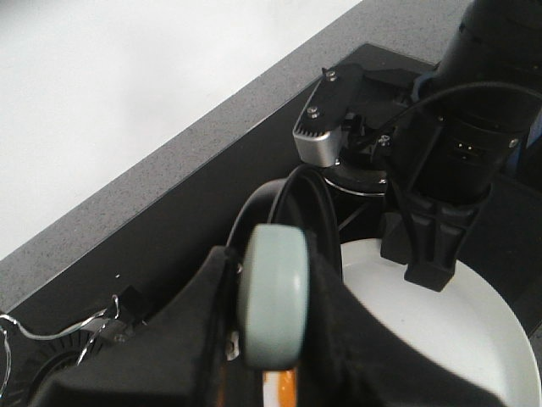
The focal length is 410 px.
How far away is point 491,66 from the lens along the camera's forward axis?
210 millimetres

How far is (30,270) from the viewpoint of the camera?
55.2cm

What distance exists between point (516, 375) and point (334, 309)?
277mm

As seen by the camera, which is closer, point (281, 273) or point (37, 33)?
point (281, 273)

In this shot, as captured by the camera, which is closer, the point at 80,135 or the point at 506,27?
the point at 506,27

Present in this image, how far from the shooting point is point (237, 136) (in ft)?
2.027

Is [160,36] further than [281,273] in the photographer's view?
Yes

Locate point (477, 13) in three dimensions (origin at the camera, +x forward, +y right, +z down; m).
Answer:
(0.208, 0.102, -0.085)

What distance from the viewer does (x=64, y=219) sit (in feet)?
1.971

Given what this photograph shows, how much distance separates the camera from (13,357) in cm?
38.7

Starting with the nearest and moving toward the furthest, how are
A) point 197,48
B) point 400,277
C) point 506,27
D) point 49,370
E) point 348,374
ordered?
1. point 348,374
2. point 506,27
3. point 400,277
4. point 49,370
5. point 197,48

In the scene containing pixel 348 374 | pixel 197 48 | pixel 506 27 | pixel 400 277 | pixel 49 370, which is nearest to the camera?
pixel 348 374

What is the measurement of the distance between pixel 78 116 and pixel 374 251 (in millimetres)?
417

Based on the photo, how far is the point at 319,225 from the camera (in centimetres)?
25.2

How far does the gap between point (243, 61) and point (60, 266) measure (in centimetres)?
39.8

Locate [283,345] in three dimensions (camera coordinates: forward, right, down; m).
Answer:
(0.092, 0.003, 0.035)

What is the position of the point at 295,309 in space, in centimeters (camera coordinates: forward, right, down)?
(9.3, 0.5, 2.8)

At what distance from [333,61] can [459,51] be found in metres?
0.473

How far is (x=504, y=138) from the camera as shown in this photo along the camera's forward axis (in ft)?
0.755

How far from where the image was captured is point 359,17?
746 millimetres

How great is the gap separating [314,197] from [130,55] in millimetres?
411

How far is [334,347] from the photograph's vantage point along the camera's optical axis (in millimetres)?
76

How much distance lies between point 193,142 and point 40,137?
0.203 metres
